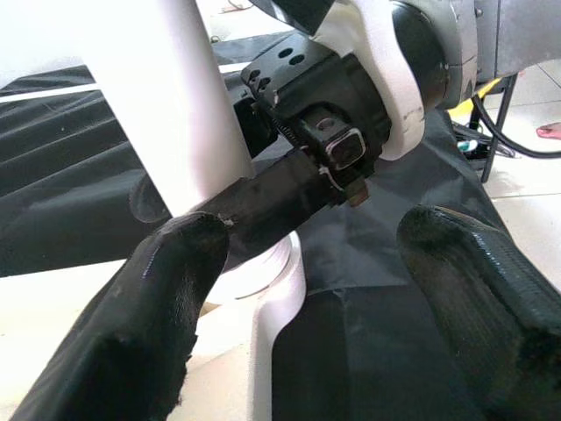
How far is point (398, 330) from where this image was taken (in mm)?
207

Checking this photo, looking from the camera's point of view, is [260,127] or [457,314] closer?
[457,314]

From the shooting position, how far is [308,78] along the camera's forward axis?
120 millimetres

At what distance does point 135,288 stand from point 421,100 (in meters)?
0.12

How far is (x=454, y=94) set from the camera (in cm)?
13.6

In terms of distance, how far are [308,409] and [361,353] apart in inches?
1.64

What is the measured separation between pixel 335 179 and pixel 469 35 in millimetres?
68

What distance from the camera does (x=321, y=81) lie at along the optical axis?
120mm

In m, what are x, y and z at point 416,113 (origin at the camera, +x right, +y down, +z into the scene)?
(0.047, -0.034, 0.126)

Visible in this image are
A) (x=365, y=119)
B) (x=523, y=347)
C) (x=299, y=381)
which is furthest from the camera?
(x=299, y=381)

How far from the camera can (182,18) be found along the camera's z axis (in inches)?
4.66

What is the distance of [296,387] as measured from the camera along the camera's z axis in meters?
0.19

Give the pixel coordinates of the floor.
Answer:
(526, 167)

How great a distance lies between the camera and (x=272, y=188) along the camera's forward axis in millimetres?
128

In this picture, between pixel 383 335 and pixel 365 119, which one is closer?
pixel 365 119

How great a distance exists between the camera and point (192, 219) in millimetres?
94

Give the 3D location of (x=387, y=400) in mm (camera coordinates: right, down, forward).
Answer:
(52, 97, 180)

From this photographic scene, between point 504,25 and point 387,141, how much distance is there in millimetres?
54
